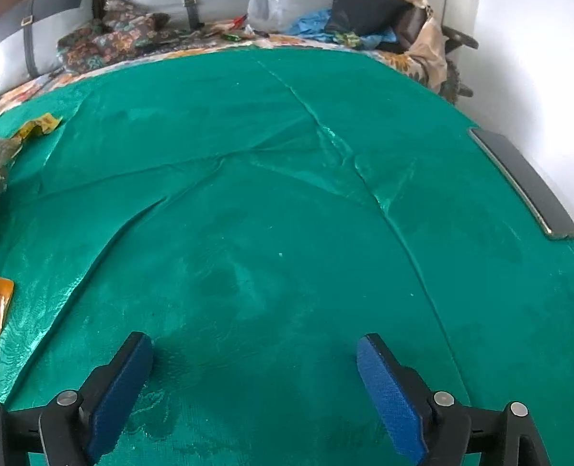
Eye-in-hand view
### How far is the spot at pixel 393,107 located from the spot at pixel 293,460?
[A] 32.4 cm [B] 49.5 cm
A

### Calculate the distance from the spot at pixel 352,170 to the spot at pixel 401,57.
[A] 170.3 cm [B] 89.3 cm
B

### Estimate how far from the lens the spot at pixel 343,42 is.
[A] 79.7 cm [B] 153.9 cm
A

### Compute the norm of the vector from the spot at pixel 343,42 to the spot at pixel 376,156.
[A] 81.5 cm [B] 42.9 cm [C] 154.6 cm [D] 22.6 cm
A

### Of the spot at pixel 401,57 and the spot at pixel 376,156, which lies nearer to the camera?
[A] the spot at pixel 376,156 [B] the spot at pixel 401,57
A

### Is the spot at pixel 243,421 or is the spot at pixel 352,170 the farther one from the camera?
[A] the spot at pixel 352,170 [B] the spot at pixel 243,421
A

